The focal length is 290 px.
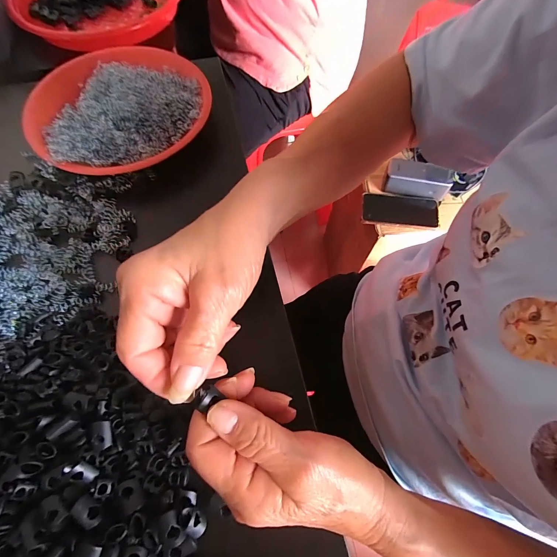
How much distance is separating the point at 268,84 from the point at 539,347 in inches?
27.44

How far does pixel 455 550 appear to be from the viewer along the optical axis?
158 millimetres

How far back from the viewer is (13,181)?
0.31 m

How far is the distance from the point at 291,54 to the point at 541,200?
0.67 meters

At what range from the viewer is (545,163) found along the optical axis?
18.5 centimetres

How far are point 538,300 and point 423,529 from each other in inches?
6.01

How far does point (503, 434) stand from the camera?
0.18 m

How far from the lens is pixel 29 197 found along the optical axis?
29.9 cm

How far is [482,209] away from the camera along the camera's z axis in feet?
0.70

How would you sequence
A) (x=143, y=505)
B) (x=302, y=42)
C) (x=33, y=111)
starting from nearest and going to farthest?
(x=143, y=505) → (x=33, y=111) → (x=302, y=42)

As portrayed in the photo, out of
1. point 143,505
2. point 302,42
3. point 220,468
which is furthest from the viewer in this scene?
point 302,42

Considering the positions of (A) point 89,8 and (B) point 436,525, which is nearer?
(B) point 436,525

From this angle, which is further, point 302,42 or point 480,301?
point 302,42

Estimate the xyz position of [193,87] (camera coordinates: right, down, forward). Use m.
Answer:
(-0.097, -0.215, 0.347)

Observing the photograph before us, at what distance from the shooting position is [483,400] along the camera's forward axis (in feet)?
0.65

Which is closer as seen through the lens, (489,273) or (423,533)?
(423,533)

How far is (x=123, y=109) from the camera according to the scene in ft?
1.00

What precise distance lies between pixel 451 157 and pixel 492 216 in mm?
106

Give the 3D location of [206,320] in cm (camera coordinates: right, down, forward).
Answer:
(-3.7, 2.3, 15.0)

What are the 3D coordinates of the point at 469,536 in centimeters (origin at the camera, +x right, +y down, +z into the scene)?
(11.9, 16.2, 17.1)

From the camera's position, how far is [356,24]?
676 mm

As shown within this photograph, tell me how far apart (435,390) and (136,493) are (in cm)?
24.8

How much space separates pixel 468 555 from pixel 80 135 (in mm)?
459
